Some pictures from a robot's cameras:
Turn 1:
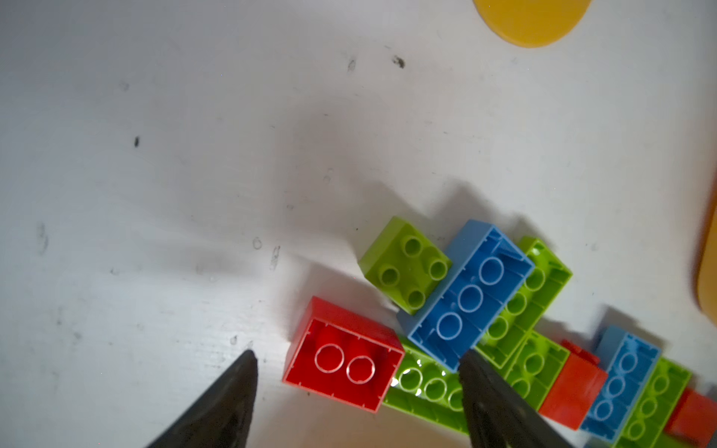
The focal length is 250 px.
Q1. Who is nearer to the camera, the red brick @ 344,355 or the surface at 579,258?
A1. It looks like the red brick @ 344,355 is nearer.

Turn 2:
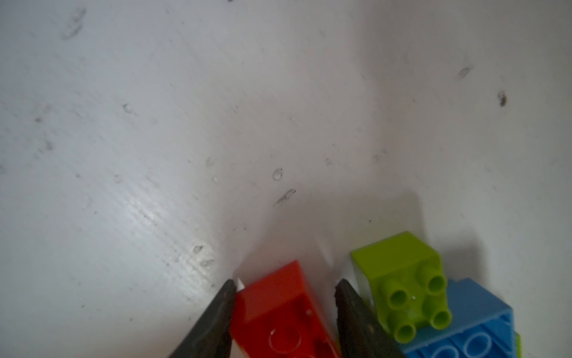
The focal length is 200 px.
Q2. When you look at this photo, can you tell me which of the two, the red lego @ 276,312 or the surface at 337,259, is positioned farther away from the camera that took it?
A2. The surface at 337,259 is the farther one.

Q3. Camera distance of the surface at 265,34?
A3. Somewhere near 7.8 cm.

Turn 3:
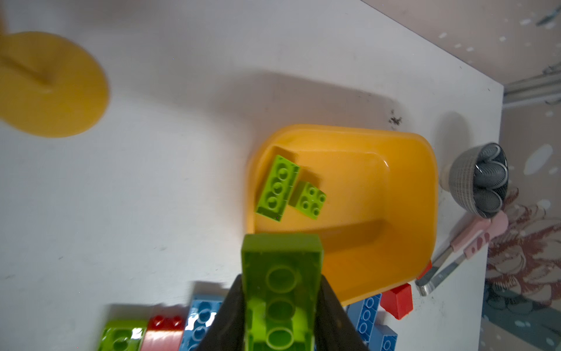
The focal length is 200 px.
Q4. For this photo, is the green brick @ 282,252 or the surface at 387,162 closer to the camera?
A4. It looks like the green brick @ 282,252 is nearer.

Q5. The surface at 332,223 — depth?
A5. It's roughly 26.1 cm from the lens.

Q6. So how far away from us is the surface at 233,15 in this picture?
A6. Around 20.8 cm.

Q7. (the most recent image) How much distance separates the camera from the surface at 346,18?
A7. I'd estimate 26.5 cm.

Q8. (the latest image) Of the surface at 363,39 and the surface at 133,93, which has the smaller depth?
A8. The surface at 133,93, I think.

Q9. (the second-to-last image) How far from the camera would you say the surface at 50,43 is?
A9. Its depth is about 7.2 cm.

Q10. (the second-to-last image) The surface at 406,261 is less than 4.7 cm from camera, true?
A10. No.

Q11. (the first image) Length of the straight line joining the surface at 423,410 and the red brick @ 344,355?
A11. About 6.4 cm.

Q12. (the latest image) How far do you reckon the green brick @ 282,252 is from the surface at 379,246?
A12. Approximately 26.8 cm.

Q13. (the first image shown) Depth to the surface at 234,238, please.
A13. 12.2 cm or so.

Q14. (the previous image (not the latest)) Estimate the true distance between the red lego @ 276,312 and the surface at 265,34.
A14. It's about 10.2 cm.

